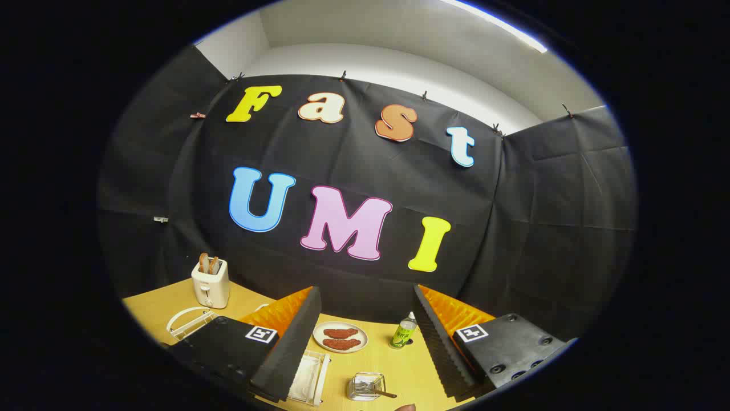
1. Looking at this photo, what's the depth of the spot at pixel column 264, row 251, in cm?
Around 69.7 centimetres
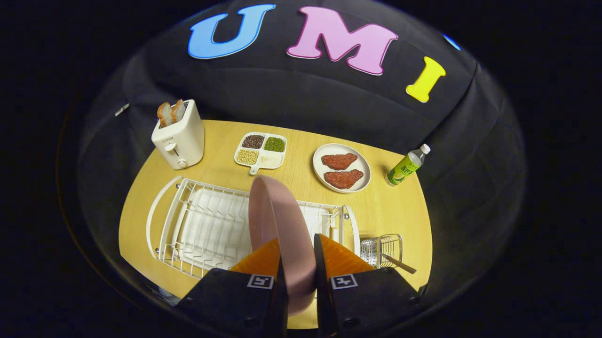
2. Looking at this photo, what's the depth of the white toaster seen at column 179, row 136, in cm?
Around 26.8 centimetres
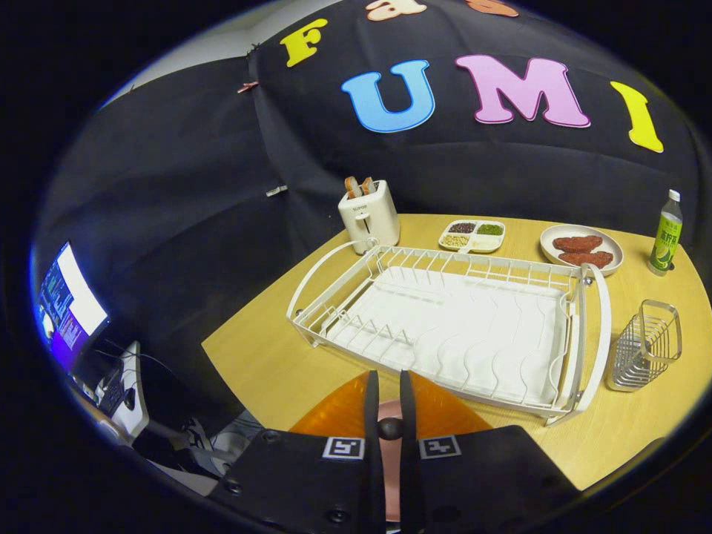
3. Looking at this photo, what's the depth of the white toaster seen at column 369, row 213, in cm?
Around 53.5 centimetres
